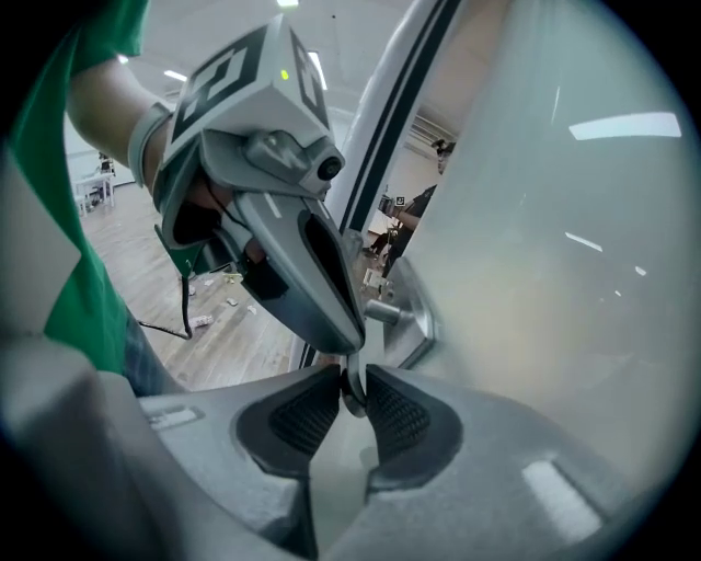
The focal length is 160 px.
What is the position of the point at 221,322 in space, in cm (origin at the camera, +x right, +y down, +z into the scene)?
(-99.5, 32.5, 105.0)

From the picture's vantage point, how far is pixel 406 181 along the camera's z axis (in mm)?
3908

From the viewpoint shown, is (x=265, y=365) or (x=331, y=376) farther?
(x=265, y=365)

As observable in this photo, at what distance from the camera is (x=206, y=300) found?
113.3 centimetres

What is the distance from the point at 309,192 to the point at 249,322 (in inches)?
53.94

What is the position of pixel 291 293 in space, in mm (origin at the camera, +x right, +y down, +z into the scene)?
(-28, 6, 73)

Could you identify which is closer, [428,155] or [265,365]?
[265,365]

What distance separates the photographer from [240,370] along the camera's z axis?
0.843 meters

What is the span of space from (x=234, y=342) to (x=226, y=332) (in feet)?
0.369

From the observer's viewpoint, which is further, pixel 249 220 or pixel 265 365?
pixel 265 365

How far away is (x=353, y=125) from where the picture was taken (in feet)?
0.534

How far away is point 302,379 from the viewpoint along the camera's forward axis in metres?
0.076

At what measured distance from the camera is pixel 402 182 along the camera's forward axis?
393.4 centimetres

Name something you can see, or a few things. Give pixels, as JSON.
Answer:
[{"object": "thin grey strip", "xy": [354, 378]}, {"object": "handle plate", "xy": [422, 318]}]

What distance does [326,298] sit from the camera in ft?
0.266

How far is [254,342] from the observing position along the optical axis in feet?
3.418

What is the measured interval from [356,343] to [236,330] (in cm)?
133.8

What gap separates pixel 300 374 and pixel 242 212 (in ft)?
0.283
